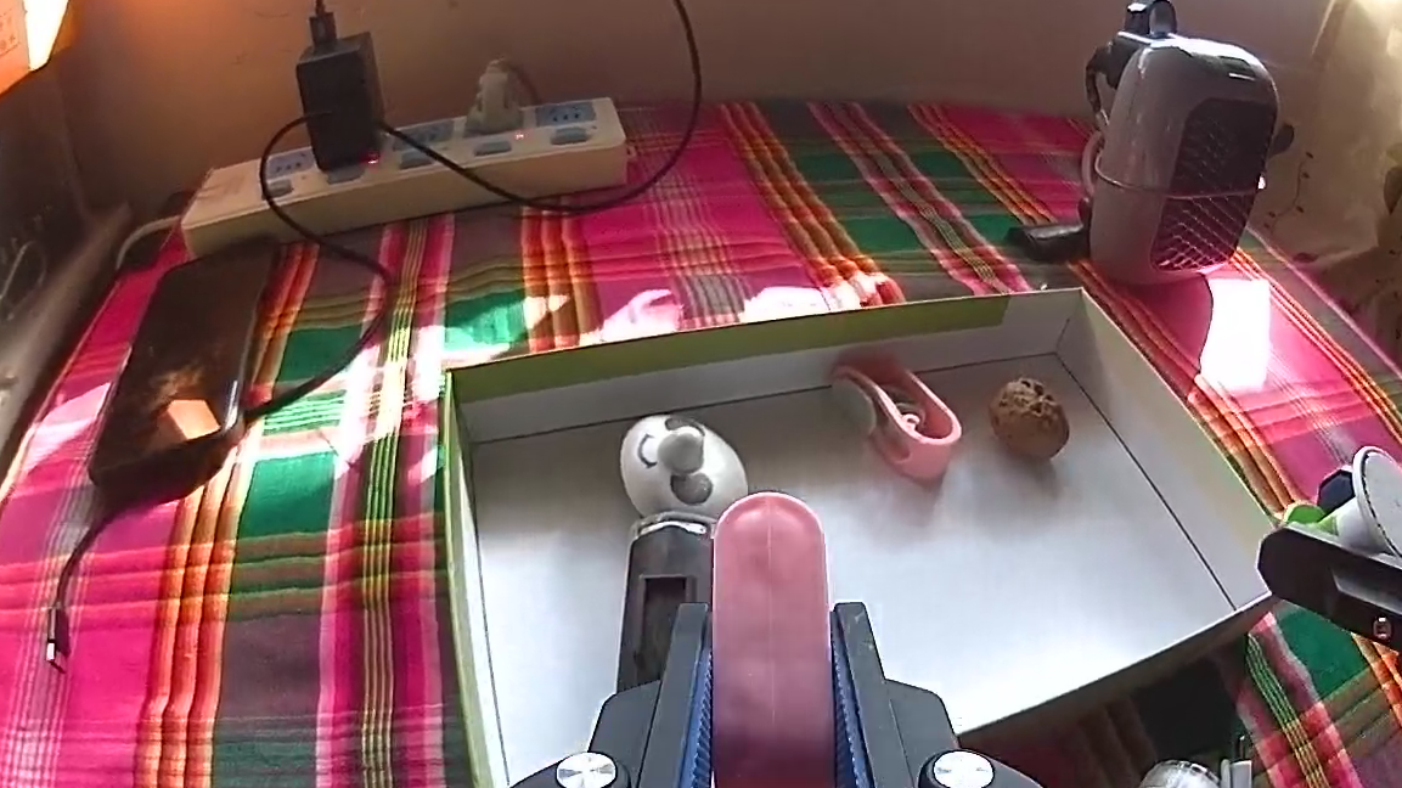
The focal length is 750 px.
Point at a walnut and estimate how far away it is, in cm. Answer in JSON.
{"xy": [1026, 414], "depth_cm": 24.6}
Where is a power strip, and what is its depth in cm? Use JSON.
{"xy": [568, 145], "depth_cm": 36.0}
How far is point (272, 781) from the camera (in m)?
0.156
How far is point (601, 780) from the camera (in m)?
0.077
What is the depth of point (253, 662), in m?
0.179
